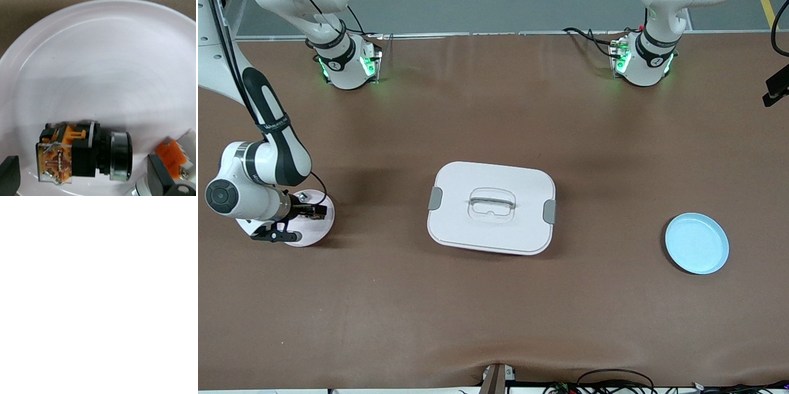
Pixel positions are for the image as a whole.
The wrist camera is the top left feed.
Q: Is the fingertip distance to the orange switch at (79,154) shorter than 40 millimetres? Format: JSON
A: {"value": true}
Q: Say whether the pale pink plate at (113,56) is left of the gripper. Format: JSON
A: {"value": false}
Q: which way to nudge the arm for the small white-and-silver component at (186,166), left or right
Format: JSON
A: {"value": "right"}
